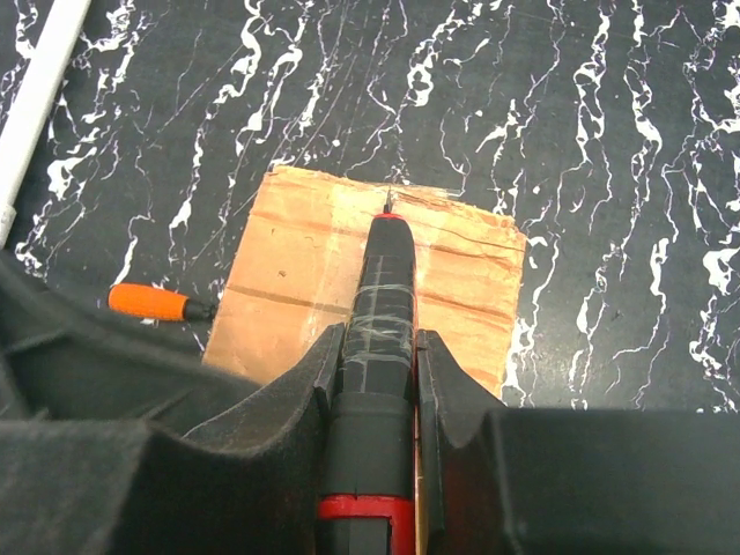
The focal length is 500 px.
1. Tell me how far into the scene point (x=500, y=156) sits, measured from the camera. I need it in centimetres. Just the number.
45.5
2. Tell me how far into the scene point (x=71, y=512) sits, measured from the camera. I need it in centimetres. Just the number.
3.2
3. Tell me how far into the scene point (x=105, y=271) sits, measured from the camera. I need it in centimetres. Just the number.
46.7
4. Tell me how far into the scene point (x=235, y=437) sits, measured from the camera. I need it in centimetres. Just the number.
7.4
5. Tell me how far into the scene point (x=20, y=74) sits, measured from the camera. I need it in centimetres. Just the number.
51.3
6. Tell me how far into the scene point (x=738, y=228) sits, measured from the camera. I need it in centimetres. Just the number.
42.2
